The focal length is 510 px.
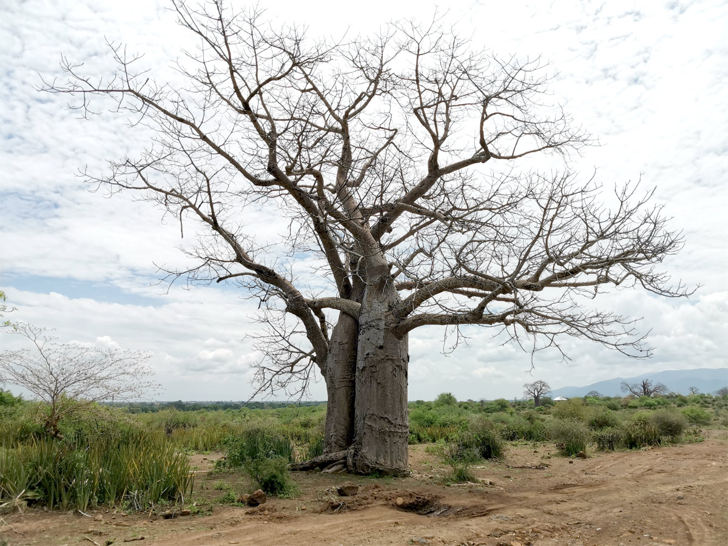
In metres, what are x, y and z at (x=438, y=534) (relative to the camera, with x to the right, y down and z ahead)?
(0.67, 2.35, 4.61)

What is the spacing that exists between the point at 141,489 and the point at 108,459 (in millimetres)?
547

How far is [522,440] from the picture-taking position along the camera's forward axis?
1432cm

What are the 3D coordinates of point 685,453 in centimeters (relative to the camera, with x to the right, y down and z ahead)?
(615, 346, 984)

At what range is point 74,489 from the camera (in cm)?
507

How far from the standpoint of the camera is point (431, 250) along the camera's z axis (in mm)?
6586

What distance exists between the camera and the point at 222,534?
4543 mm

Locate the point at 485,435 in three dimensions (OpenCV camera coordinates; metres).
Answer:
(2.52, 3.37, 10.63)

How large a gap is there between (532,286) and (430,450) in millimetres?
5151

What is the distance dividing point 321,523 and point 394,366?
3.53m

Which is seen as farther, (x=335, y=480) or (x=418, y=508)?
(x=335, y=480)

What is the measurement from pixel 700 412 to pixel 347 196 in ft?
55.3

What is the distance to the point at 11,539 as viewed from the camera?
13.8 feet

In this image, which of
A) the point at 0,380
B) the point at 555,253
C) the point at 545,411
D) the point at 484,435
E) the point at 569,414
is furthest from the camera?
the point at 545,411

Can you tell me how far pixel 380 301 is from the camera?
28.4 ft

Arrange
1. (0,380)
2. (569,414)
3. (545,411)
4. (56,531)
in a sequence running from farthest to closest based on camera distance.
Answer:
(545,411)
(569,414)
(0,380)
(56,531)

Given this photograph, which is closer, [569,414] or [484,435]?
[484,435]

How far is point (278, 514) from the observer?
5309mm

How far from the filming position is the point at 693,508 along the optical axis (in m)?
5.19

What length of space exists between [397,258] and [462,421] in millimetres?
9114

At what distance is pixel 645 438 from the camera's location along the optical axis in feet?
38.2

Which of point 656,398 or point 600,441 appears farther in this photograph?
point 656,398

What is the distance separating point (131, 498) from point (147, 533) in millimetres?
962
